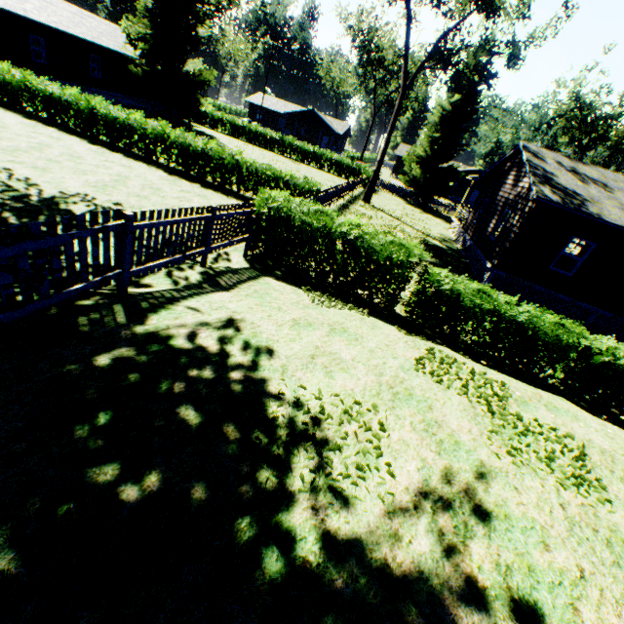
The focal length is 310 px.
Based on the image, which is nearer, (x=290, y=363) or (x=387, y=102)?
(x=290, y=363)

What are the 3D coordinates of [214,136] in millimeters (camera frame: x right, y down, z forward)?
(-10914, -19601, 34750)

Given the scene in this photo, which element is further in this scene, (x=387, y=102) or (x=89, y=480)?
(x=387, y=102)

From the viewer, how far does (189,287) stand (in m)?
6.66

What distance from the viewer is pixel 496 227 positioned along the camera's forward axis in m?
16.9

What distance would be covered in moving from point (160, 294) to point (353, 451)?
4265mm

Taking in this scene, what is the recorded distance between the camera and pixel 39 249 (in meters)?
3.65

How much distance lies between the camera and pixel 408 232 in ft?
71.3

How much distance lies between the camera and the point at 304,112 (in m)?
58.5

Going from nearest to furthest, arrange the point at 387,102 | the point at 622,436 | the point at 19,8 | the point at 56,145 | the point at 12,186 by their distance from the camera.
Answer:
the point at 622,436 → the point at 12,186 → the point at 56,145 → the point at 19,8 → the point at 387,102

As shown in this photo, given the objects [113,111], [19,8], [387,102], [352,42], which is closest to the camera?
[113,111]

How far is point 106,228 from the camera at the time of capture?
4.44m

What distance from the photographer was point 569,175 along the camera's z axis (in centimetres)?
1462

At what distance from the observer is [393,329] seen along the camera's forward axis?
7832 millimetres

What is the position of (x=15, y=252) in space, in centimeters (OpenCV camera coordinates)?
(-325, -66, 342)

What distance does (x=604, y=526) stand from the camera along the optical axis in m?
3.19

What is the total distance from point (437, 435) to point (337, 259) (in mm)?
5920

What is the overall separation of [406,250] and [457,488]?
21.1 feet

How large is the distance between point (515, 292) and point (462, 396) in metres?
14.6

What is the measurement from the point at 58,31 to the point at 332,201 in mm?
25706

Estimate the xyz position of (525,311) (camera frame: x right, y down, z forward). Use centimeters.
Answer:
(553, -1, 809)

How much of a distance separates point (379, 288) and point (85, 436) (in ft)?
25.3

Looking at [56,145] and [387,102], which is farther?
[387,102]
